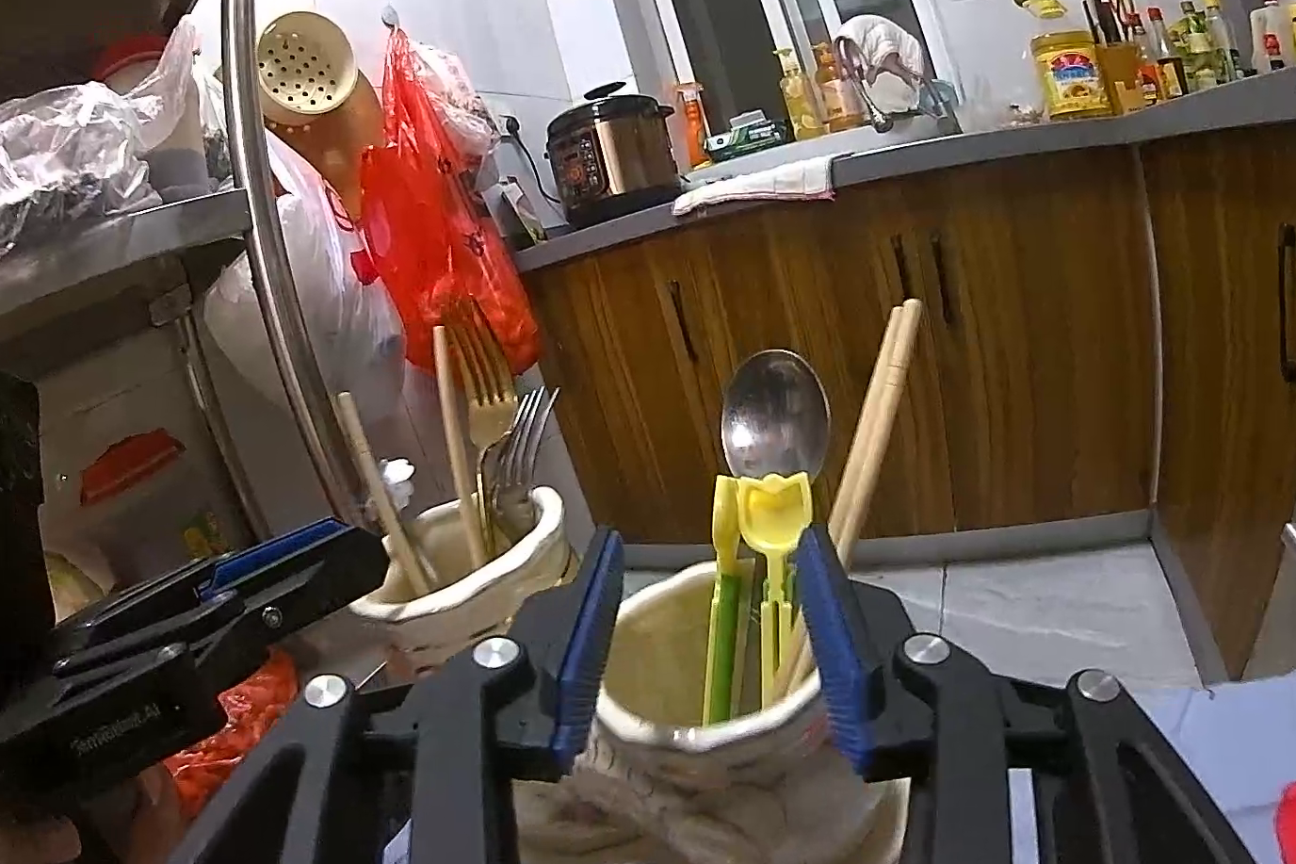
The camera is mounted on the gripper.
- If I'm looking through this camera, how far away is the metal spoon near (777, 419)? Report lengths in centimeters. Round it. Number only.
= 18
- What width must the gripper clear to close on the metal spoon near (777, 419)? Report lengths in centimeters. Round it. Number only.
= 4
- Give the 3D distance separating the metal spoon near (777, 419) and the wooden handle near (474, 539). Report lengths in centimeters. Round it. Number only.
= 12
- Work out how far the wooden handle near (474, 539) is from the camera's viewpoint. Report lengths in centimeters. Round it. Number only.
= 21
